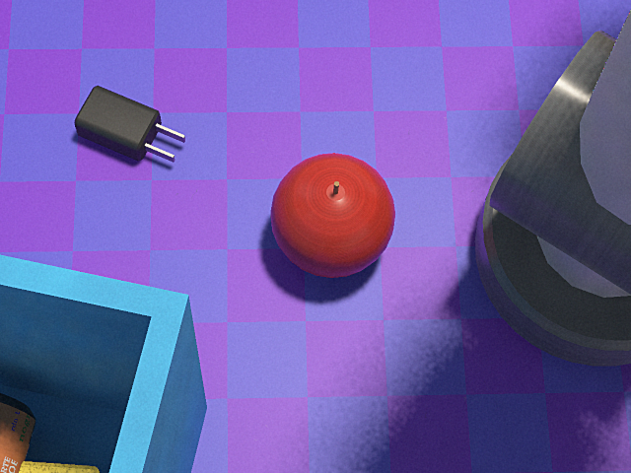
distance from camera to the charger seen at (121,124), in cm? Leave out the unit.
69.7
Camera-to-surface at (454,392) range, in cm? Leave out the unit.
66.8
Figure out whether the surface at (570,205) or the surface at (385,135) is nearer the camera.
surface at (570,205)
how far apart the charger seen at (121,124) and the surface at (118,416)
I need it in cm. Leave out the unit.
15.3
